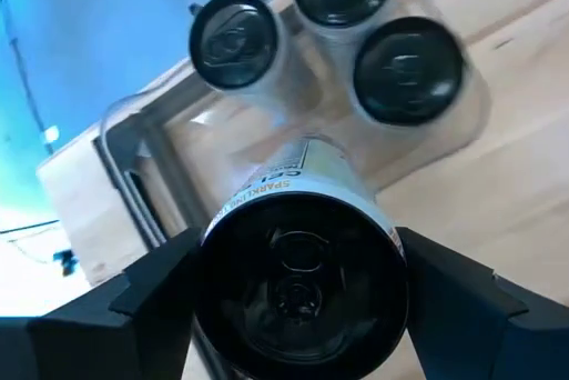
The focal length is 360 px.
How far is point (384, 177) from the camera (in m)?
0.340
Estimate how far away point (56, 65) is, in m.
1.375
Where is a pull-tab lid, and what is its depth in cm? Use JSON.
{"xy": [233, 33], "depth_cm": 20.6}
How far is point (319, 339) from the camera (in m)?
0.086
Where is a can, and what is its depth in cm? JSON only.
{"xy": [302, 309], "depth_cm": 8.6}
